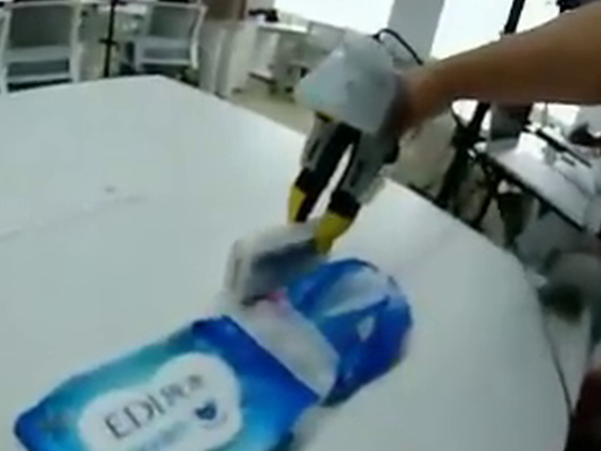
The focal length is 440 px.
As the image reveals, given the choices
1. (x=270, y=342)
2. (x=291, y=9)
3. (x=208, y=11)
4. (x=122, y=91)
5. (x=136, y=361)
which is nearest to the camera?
(x=136, y=361)

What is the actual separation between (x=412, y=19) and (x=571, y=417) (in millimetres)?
5010

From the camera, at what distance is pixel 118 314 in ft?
1.158

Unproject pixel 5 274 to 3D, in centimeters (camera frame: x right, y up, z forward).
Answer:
(-28.5, -4.1, 35.0)

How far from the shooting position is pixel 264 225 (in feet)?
1.798

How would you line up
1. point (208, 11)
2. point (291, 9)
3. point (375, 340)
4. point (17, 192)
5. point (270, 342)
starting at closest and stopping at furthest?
point (270, 342) < point (375, 340) < point (17, 192) < point (208, 11) < point (291, 9)

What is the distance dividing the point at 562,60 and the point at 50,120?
80.4cm

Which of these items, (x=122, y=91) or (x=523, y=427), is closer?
(x=523, y=427)

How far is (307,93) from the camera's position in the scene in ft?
1.157

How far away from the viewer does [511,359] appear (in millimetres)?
453

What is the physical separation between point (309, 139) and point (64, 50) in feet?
7.862

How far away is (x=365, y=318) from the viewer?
1.174 feet

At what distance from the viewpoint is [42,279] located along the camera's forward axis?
36.0cm

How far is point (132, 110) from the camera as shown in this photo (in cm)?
83.5

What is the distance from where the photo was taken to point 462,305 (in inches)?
20.34

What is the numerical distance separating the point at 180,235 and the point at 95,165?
219 millimetres

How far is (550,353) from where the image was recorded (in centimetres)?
48.7

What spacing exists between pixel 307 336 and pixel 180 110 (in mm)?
705

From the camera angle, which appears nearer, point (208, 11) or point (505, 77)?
point (505, 77)

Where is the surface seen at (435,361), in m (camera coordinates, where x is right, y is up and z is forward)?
(0.141, -0.132, 0.413)

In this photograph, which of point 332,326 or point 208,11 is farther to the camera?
point 208,11

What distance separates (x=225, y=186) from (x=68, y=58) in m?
2.217

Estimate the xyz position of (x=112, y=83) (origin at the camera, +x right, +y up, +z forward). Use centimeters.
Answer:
(-46.9, 38.4, 101.2)
